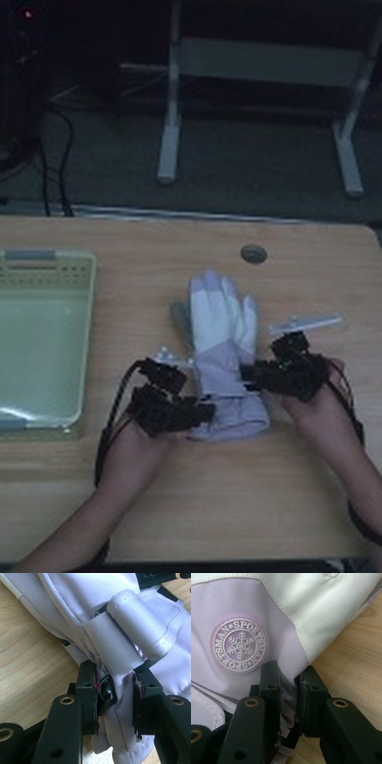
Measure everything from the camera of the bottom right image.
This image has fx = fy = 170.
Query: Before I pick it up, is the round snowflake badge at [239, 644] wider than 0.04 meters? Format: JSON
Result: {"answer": false}
